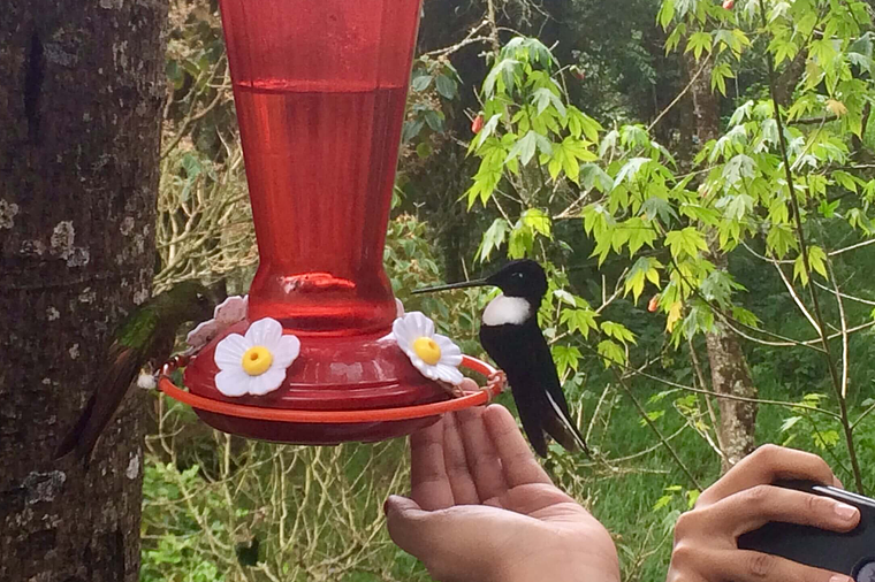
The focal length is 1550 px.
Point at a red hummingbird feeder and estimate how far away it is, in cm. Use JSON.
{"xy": [324, 154], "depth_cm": 75.6}
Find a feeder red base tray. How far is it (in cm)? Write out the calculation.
Position in the image: (329, 419)
Endpoints: (158, 388), (502, 388)
Size in pixels = 502 - 158 = 344 px
True size ≈ 14.1 cm
Distance from the camera = focal length · true size / size in pixels = 1550 · 14.1 / 344 = 63.5 cm
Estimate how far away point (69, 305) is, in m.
0.615
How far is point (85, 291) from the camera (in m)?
0.621
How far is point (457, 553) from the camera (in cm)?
68.3
